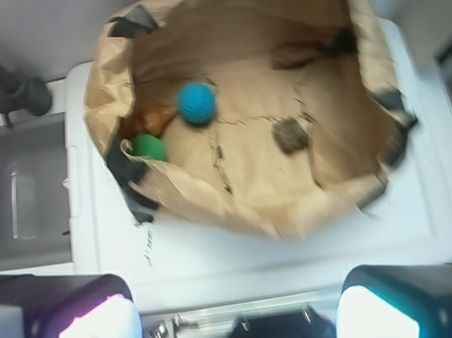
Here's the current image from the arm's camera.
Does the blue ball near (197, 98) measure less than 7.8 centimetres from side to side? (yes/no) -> yes
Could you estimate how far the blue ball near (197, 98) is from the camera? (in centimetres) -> 27.5
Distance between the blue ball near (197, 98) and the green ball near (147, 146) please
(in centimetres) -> 7.0
